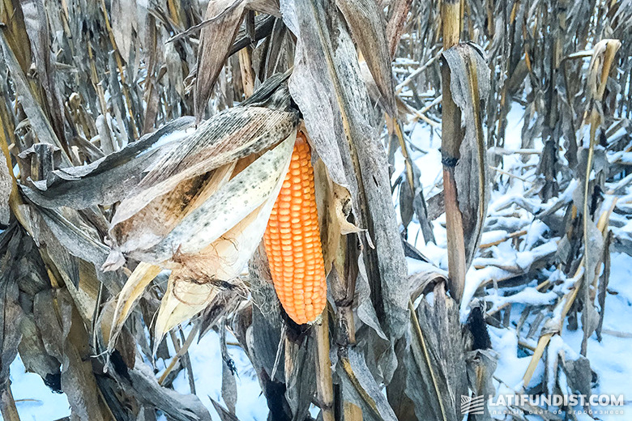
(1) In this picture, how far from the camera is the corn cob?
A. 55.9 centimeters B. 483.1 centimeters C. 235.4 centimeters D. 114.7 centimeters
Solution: A. 55.9 centimeters
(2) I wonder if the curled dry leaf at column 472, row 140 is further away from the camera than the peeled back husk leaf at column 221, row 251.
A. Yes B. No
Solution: A. Yes
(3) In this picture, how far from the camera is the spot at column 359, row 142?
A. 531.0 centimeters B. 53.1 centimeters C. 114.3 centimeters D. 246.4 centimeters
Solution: B. 53.1 centimeters
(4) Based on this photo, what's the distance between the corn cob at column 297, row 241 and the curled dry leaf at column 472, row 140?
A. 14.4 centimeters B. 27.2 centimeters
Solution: B. 27.2 centimeters
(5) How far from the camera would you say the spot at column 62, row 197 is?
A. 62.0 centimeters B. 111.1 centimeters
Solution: A. 62.0 centimeters
